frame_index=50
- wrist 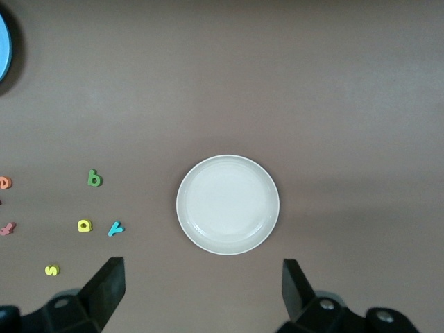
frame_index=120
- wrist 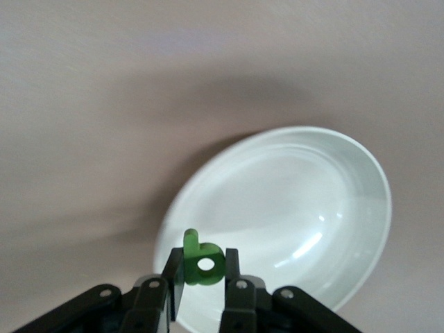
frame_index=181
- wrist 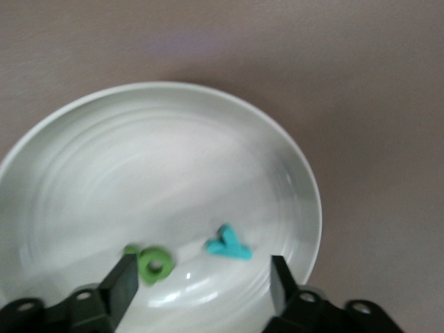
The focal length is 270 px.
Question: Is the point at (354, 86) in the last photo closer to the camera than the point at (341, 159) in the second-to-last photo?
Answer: yes

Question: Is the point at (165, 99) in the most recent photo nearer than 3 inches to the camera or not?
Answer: no

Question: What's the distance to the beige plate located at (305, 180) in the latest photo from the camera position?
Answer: 7 inches

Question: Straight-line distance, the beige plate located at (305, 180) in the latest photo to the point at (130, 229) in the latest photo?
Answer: 5 inches

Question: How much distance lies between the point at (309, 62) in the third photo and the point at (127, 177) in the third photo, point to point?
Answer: 5 inches

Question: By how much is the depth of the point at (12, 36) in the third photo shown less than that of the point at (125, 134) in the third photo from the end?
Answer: 15 inches

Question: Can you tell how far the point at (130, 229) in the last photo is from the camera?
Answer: 7 inches

